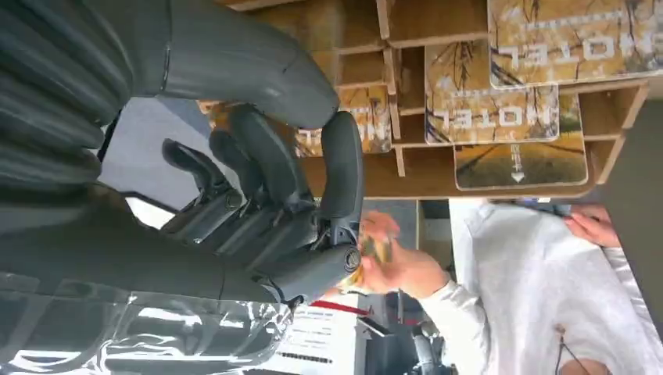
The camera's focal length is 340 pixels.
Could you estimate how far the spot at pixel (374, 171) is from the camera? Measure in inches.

The depth is 8.2 in.

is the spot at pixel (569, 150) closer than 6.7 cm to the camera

no

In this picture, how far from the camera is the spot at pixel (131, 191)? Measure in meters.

Its depth is about 1.916 m.

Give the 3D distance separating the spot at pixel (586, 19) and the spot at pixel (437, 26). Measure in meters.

It's about 0.052 m.

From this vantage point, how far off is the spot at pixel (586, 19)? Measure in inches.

About 4.8 in.

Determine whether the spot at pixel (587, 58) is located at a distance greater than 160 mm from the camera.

no

